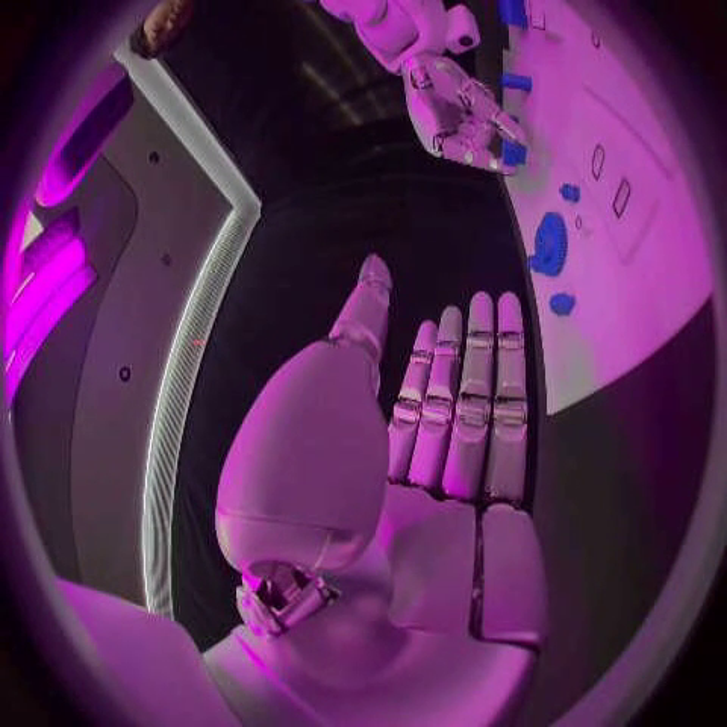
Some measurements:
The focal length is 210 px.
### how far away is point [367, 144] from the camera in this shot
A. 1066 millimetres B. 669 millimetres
A. 1066 millimetres

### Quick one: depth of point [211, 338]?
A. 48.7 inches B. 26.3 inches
A. 48.7 inches

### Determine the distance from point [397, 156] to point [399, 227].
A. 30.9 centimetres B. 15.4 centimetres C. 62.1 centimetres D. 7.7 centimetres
C. 62.1 centimetres

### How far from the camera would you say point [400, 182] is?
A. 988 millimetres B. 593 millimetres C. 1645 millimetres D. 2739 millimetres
A. 988 millimetres

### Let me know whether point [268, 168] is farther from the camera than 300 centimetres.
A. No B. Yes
A. No

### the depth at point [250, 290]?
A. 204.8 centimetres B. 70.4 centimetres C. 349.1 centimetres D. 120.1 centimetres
D. 120.1 centimetres

